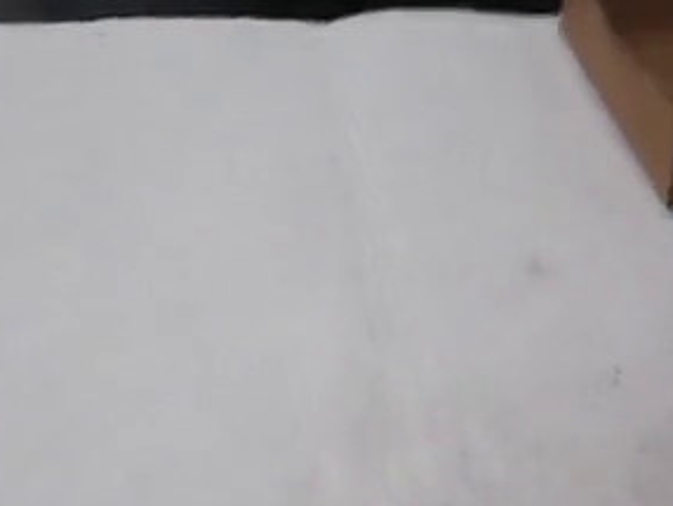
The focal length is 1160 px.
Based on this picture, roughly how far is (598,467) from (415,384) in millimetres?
61

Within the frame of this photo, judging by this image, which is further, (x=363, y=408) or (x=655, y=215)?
(x=655, y=215)

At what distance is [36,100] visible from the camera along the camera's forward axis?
1.589ft

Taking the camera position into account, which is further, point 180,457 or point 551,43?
point 551,43

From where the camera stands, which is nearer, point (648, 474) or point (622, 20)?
point (648, 474)

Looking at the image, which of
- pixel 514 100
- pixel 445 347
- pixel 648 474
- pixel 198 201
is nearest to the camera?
pixel 648 474

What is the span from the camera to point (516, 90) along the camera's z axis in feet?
1.65

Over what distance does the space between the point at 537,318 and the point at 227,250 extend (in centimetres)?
11.0

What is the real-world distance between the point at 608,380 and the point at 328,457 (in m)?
0.09

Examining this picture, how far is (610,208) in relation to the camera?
433mm

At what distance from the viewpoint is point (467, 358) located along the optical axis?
0.36m

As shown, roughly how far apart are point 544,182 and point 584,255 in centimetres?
4.8

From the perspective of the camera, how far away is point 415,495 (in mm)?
317

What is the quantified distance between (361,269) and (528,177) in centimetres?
8.9

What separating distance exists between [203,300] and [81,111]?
133mm

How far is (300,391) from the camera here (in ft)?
1.15

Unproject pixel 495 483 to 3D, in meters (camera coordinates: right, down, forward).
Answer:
(0.044, 0.065, 0.321)

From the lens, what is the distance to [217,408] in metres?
0.34

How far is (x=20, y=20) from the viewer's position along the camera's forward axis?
545 mm

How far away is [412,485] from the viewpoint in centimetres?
31.9

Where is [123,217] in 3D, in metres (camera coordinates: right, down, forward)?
(-0.075, -0.012, 0.419)

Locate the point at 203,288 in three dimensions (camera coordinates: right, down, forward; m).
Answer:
(-0.044, 0.012, 0.388)

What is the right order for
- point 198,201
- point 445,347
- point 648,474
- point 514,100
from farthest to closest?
point 514,100, point 198,201, point 445,347, point 648,474
